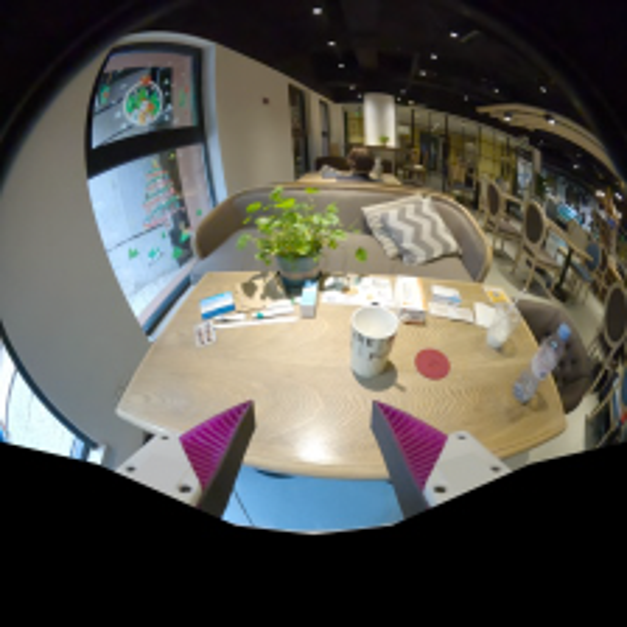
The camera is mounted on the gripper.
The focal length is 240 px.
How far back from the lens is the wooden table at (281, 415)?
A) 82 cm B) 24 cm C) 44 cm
C
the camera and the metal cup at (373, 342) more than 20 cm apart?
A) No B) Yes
B
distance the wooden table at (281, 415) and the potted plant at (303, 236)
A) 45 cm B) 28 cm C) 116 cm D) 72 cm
A
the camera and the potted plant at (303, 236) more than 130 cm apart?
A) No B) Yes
A
